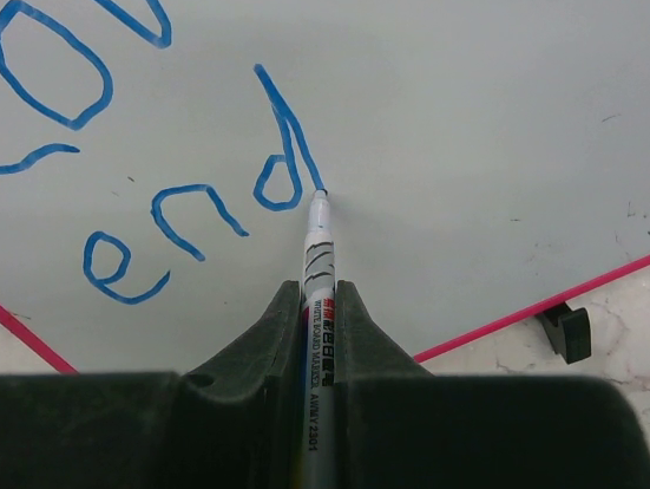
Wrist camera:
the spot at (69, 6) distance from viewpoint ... 14.3cm.
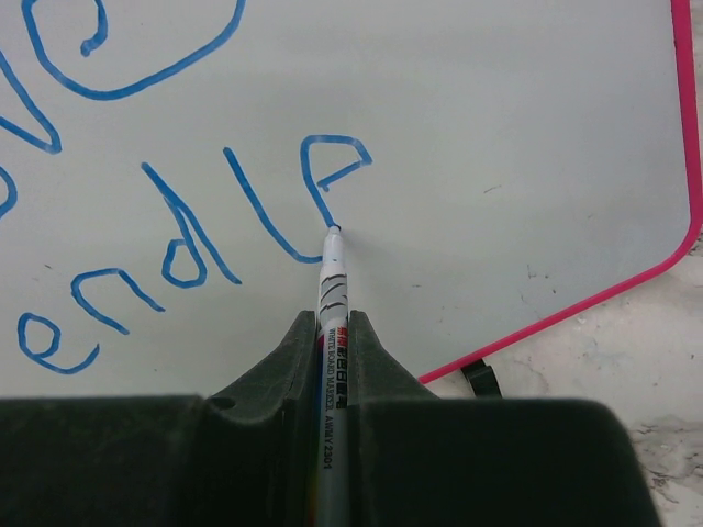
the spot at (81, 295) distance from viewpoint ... 18.9cm.
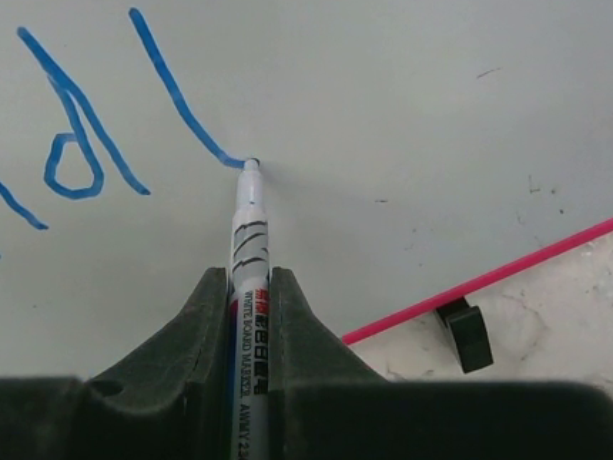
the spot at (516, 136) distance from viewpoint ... 19.3cm.
